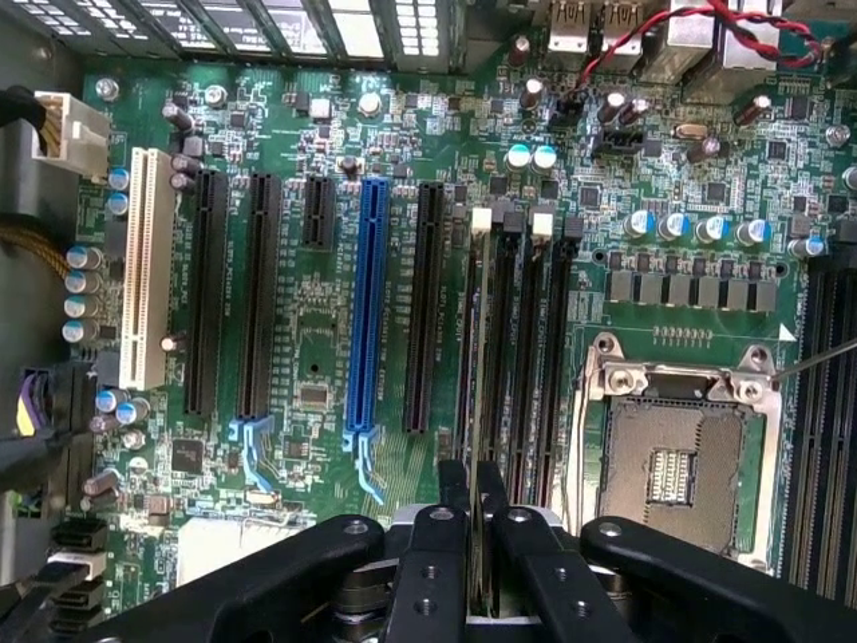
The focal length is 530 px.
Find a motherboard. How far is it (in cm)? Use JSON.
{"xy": [362, 277], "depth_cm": 18.9}
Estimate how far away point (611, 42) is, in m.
0.177
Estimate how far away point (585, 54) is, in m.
0.179
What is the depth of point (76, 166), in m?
0.184
